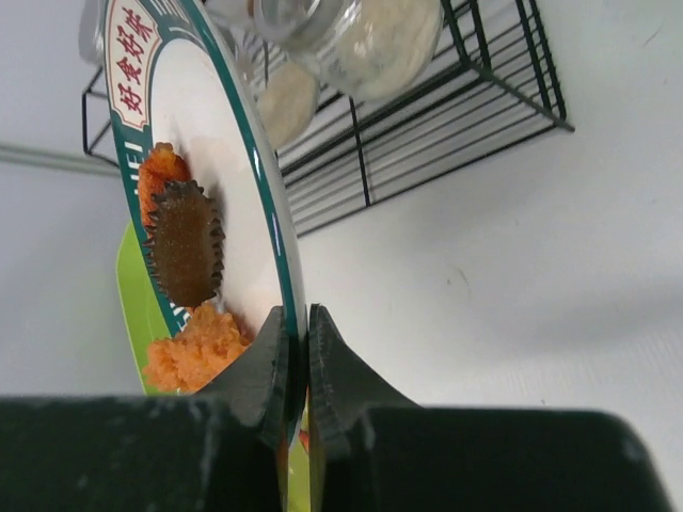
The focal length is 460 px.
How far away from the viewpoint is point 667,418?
33.8 centimetres

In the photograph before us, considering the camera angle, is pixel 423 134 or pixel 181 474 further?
pixel 423 134

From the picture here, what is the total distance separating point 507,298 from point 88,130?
0.831m

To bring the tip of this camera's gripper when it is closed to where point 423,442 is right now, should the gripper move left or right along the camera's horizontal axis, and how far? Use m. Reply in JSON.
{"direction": "right", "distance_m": 0.019}

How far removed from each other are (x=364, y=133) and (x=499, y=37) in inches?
6.75

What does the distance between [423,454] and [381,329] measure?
0.490 m

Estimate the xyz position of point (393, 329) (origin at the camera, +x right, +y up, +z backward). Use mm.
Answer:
(55, -79, -504)

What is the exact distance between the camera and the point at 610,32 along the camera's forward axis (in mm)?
373

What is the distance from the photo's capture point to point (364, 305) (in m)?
0.533

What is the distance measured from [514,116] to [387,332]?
0.248m

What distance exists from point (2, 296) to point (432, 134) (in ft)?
2.409

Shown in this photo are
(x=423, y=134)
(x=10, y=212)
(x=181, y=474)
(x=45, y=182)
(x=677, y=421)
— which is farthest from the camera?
(x=45, y=182)

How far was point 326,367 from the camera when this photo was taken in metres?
0.093

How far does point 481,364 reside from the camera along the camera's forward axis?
1.424 feet

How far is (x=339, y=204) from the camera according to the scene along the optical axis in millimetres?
563

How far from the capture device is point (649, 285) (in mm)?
349

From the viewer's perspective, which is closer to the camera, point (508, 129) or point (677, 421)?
point (677, 421)

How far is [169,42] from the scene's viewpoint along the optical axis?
169mm

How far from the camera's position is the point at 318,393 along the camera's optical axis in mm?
82

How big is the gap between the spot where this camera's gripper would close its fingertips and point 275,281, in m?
0.016

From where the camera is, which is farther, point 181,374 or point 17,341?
point 17,341

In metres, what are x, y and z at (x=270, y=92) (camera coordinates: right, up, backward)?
(-0.064, 0.147, -0.410)

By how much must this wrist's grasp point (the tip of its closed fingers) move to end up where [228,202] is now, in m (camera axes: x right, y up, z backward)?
(-0.030, 0.040, -0.026)

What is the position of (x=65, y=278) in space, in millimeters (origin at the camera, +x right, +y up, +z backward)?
(-509, -42, -808)

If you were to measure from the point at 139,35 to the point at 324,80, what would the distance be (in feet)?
0.444

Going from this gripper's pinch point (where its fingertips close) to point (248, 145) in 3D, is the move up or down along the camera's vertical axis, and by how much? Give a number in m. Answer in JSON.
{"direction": "up", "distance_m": 0.046}

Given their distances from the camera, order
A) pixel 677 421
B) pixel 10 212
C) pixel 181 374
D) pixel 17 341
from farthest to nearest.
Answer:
pixel 10 212
pixel 17 341
pixel 677 421
pixel 181 374
